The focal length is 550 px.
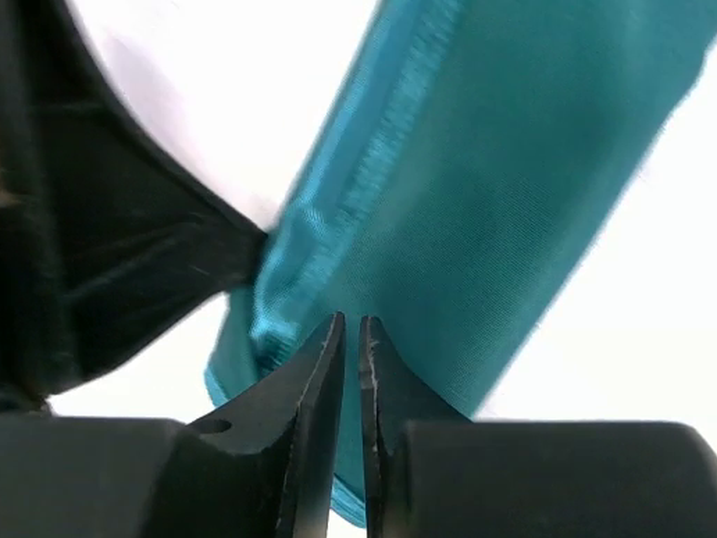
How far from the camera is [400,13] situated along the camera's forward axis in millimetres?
155

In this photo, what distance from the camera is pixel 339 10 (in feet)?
0.551

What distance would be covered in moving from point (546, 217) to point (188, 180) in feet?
0.321

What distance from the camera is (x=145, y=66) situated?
202 mm

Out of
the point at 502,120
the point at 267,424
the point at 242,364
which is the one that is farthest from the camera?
the point at 242,364

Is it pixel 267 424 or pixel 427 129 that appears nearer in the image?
pixel 267 424

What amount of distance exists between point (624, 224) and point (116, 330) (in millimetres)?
137

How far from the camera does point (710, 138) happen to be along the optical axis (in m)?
0.134

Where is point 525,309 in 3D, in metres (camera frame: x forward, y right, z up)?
(0.156, 0.048, -0.012)

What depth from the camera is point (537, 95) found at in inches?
5.65

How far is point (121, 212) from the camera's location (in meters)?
0.133

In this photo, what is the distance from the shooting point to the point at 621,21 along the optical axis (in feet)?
0.421

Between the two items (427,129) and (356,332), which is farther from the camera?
(427,129)

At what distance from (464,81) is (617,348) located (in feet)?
0.285

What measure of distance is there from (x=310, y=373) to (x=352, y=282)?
0.075 m

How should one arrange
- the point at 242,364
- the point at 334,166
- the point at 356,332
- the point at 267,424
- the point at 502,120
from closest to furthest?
the point at 267,424, the point at 356,332, the point at 502,120, the point at 334,166, the point at 242,364

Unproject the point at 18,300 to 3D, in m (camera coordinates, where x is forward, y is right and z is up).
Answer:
(0.103, -0.064, -0.006)

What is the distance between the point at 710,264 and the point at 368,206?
96 millimetres

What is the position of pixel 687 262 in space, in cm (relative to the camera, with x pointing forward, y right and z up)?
(14.1, 8.7, 0.2)

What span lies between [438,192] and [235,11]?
0.094 m

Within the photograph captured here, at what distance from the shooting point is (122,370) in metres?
0.235

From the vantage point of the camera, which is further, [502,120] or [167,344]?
[167,344]

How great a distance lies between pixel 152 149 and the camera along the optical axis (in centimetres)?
12.9
